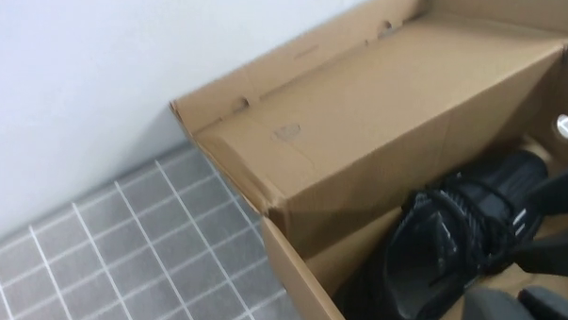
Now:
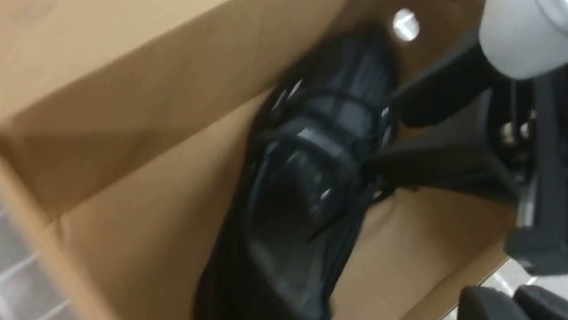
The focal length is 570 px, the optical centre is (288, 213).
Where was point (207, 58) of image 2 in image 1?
[407, 158]
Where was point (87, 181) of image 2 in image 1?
[317, 243]
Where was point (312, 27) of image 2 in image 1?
[485, 131]
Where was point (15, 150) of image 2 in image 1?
[285, 221]
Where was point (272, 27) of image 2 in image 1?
[455, 134]
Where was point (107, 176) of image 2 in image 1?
[330, 239]
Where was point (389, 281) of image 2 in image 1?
out of view
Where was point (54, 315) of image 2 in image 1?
out of view
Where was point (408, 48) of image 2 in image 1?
[567, 143]
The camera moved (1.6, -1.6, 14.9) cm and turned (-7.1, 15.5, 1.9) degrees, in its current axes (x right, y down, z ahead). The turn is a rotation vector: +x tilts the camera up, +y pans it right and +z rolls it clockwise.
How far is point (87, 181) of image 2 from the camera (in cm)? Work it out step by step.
Same point in image 1: (317, 243)
Lens distortion: small
Without the rotation = (317, 243) rotated by (7.1, -15.5, -1.9) degrees = (160, 173)
Disparity in x = 160 - 87 = 73 px
Pixels from centre = 160 - 288 = -128 px
Depth = (focal length * move right - pixels from centre * move ahead) / disparity = (570 * 1.6 - (-128) * 14.9) / 73 = (912 - (-1907.2)) / 73 = 2819.2 / 73 = 38.6 cm
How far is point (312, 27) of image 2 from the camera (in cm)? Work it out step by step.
Same point in image 1: (485, 131)
Lens distortion: small
Without the rotation = (485, 131) rotated by (7.1, -15.5, -1.9) degrees = (322, 59)
Disparity in y = 59 - 27 = 32 px
Pixels from centre = 59 - 213 = -154 px
Depth = (focal length * move down - pixels from centre * move ahead) / disparity = (570 * (-1.6) - (-154) * 14.9) / 32 = (-912 - (-2294.6)) / 32 = 1382.6 / 32 = 43.2 cm
